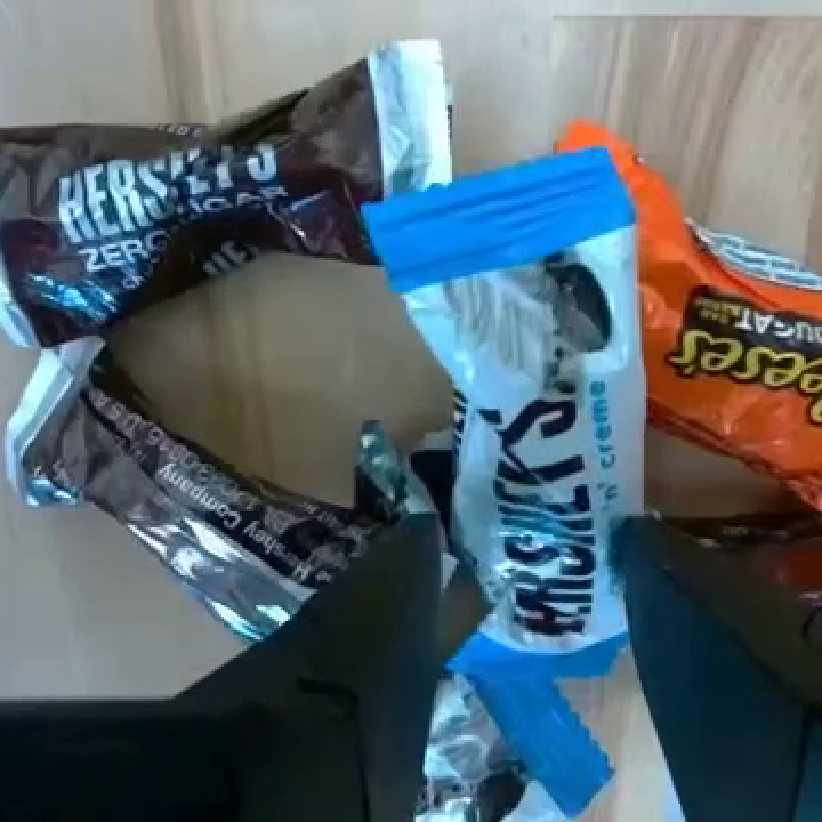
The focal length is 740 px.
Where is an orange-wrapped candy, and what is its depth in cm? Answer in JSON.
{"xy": [793, 373], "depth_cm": 10.9}
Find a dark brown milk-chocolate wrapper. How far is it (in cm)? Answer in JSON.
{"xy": [92, 215], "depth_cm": 10.1}
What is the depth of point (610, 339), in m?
0.091
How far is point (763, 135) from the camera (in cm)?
11.8
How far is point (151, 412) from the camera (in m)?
0.121
